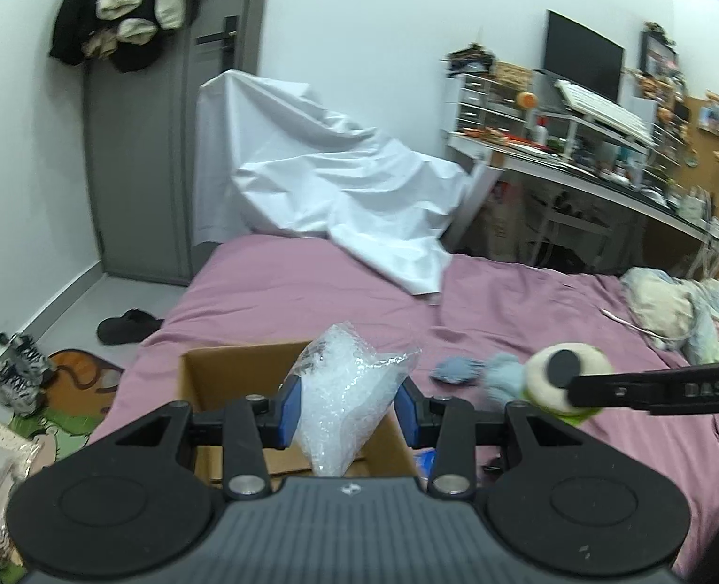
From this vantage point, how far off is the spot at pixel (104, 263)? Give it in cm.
about 130.2 centimetres
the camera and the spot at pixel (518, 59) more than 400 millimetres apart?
yes
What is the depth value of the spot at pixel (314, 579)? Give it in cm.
about 3.7 centimetres
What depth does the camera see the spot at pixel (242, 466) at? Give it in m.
about 0.063 metres
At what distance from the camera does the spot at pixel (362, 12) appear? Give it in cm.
about 82.8 centimetres
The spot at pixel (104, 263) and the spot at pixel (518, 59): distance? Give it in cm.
about 185.7 centimetres
